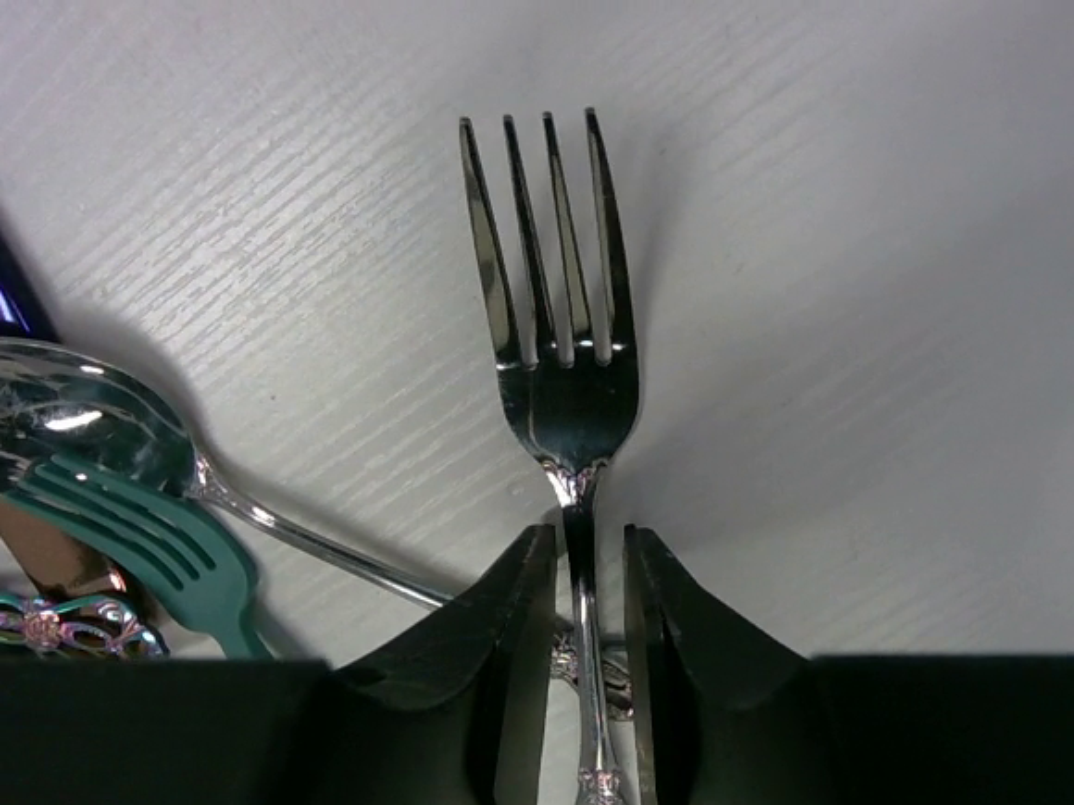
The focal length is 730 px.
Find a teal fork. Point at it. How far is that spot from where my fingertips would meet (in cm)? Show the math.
Where the fingertips would meet: pixel (586, 543), depth ≈ 14.9 cm
Teal fork: pixel (191, 563), depth ≈ 14.9 cm
Forward = object depth - fingertip depth = 14.9 - 14.9 = 0.0 cm
Right of the fingertips ≈ -8.1 cm
Down from the fingertips ≈ 0.4 cm
Straight-line distance = sqrt(forward^2 + right^2 + down^2) = sqrt(0.0^2 + (-8.1)^2 + 0.4^2) = 8.1 cm
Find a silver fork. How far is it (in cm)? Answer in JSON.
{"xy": [569, 406], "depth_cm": 13.4}
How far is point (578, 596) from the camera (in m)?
0.148
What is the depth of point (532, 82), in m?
0.120
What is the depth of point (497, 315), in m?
0.130
